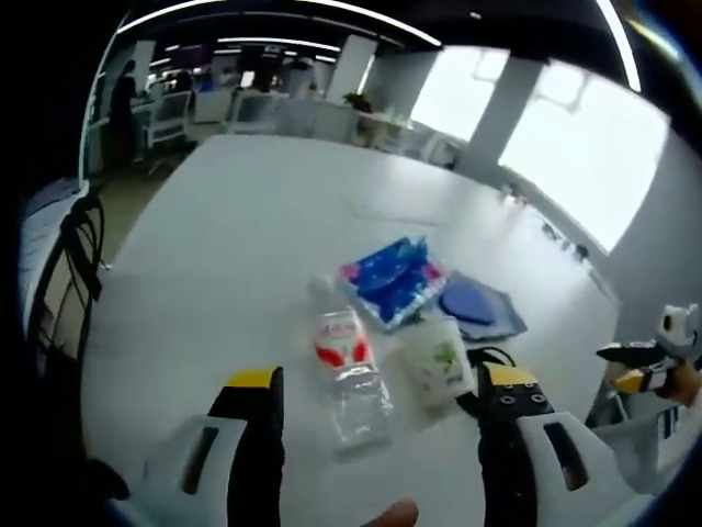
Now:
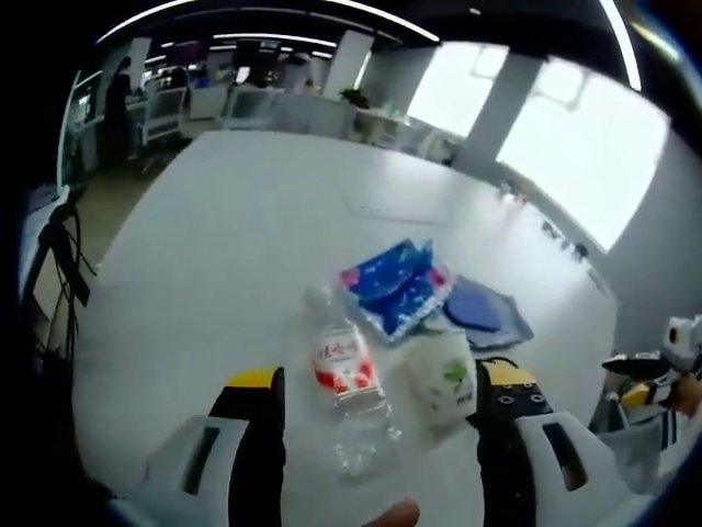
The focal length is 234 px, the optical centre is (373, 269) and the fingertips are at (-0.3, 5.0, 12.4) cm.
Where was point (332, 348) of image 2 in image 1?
[332, 327]
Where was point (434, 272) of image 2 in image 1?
[430, 267]
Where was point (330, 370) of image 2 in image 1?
[330, 346]
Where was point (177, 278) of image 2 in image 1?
[187, 271]
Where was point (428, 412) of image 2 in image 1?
[421, 393]
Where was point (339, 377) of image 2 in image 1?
[338, 352]
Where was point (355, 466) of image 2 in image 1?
[353, 439]
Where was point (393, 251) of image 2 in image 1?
[391, 248]
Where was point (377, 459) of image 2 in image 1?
[373, 432]
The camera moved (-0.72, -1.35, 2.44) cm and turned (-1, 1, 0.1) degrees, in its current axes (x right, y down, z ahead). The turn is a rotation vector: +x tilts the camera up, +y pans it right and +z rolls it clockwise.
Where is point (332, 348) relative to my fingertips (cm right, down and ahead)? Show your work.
Same point in image 1: (332, 327)
Lens distortion: too large to triangulate
Estimated depth ≈ 17.1 cm
Right of the camera ≈ -3.1 cm
Down from the camera ≈ 6.1 cm
Offset = (right, down, depth) − fingertips = (-3.1, 6.1, 17.1) − (-0.3, 5.0, 12.4) = (-2.8, 1.1, 4.7) cm
Between the fingers? no
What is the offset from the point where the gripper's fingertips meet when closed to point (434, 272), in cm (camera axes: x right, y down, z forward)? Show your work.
Same point in image 1: (430, 267)
Lens distortion: small
With the camera's turn undone = (430, 267) rotated by (1, -1, -0.1) degrees = (426, 263)
Disparity in y = 263 − 272 = -9 px, too small to triangulate
Estimated depth ≈ 30.8 cm
Right of the camera ≈ 8.4 cm
Down from the camera ≈ 0.4 cm
Offset = (right, down, depth) − fingertips = (8.4, 0.4, 30.8) − (-0.3, 5.0, 12.4) = (8.7, -4.6, 18.4) cm
Between the fingers? no
